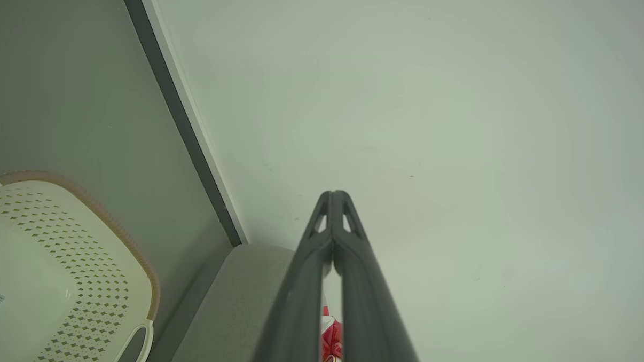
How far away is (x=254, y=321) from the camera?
0.558 meters

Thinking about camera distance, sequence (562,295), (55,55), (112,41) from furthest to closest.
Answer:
(562,295), (112,41), (55,55)

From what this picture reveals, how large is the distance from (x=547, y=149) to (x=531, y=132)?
0.053 meters

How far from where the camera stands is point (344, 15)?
1.623 ft

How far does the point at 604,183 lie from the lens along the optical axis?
1.578 ft

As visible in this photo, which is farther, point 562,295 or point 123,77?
point 562,295

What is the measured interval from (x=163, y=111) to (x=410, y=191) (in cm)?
62.8

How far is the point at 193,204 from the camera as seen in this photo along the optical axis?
729 millimetres

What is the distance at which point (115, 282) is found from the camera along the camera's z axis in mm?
391

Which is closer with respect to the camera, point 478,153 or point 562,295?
point 478,153

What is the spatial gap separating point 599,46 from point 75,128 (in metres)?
0.885

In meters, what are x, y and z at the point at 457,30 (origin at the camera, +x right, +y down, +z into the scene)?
(0.233, -0.258, 0.431)

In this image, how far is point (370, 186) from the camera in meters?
0.648

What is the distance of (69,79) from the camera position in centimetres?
43.4

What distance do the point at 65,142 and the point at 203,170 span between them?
296 mm

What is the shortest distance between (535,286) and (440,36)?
716 mm

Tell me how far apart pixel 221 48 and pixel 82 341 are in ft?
1.880

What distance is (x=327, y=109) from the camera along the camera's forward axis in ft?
1.934

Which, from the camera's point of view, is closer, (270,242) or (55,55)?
(55,55)

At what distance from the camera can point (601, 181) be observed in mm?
480

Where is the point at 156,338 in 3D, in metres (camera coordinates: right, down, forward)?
(-0.378, 0.360, 0.567)

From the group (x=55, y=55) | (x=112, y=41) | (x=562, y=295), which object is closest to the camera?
(x=55, y=55)

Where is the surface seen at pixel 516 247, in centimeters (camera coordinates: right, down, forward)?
(48.9, 16.7, 60.8)
